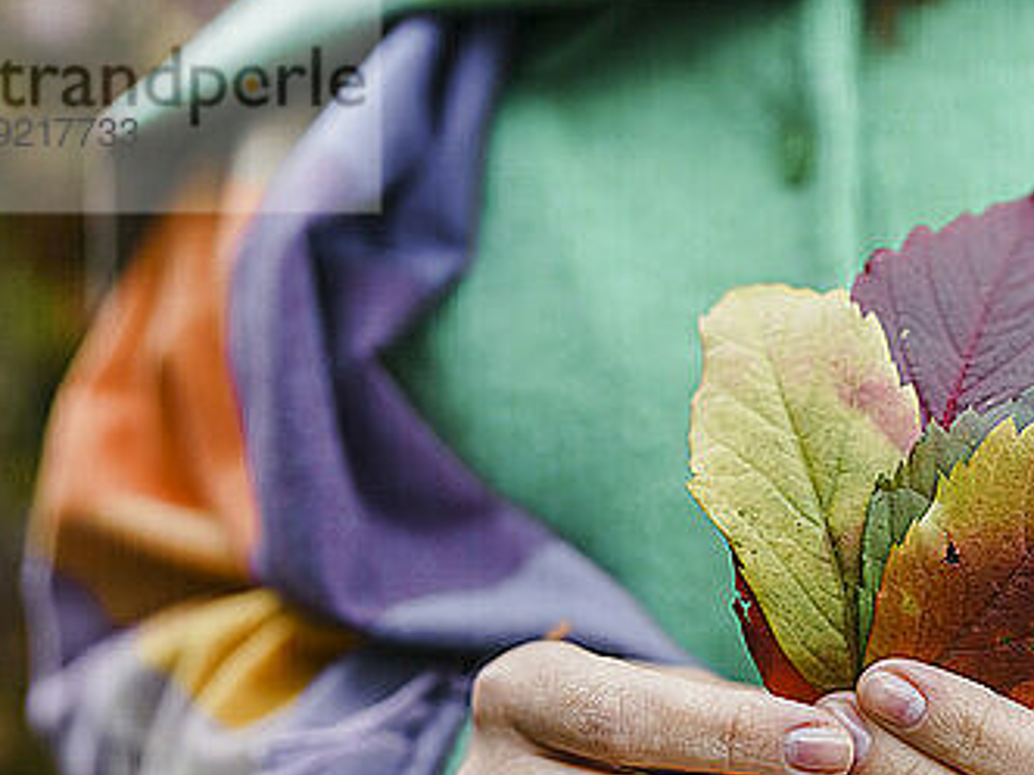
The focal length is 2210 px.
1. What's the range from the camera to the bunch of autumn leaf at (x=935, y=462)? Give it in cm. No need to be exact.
Around 41 centimetres.
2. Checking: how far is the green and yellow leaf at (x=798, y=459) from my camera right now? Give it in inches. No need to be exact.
The camera is 17 inches from the green and yellow leaf at (x=798, y=459).
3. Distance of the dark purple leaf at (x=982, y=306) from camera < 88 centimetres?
yes
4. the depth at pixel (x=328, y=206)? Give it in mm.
That's 619 millimetres.
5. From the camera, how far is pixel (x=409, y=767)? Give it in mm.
I'd estimate 589 millimetres.
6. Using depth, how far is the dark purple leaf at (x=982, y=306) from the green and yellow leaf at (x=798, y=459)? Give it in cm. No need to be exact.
About 5 centimetres, straight-line.
